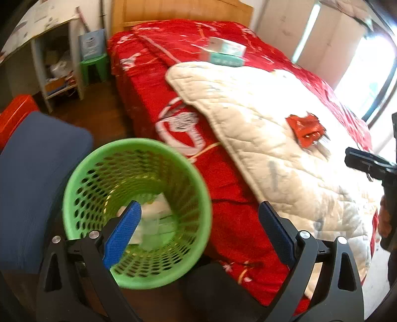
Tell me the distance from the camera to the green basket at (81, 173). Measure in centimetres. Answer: 22.4
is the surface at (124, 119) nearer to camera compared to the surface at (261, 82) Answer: No
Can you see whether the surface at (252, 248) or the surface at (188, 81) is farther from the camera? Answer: surface at (188, 81)
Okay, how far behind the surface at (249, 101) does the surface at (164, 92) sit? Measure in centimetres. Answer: 9.7
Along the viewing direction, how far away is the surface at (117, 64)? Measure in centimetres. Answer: 68.5
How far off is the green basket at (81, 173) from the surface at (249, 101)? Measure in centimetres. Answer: 37.0
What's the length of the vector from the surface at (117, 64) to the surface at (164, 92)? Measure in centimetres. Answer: 62.1
